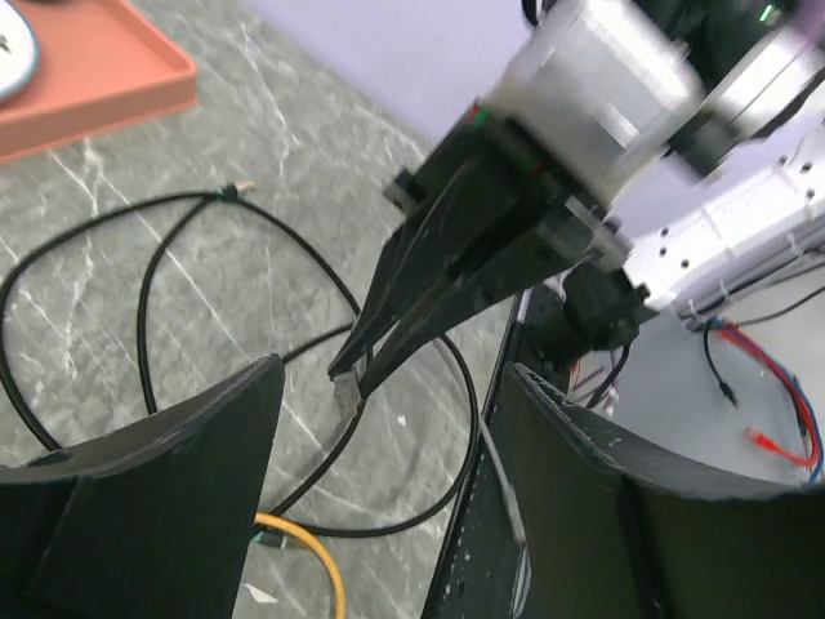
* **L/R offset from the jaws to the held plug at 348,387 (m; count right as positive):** -0.022
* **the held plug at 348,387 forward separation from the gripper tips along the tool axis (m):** 0.037
